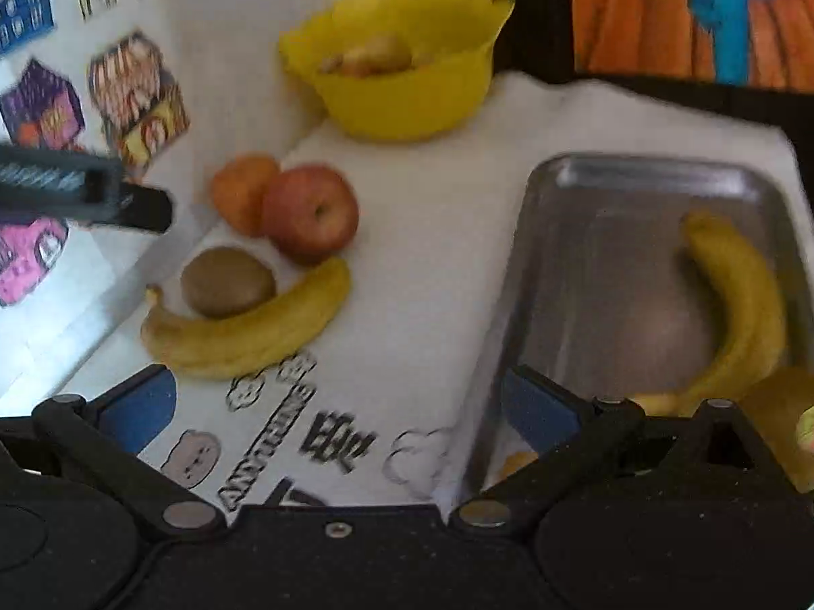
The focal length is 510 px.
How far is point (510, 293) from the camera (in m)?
0.293
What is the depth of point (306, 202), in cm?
34.6
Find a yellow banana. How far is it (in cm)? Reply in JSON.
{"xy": [233, 347], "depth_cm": 29.6}
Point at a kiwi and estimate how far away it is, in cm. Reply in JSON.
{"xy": [225, 281], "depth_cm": 32.5}
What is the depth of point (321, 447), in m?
0.261
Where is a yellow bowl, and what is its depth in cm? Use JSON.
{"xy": [451, 24], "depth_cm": 49.5}
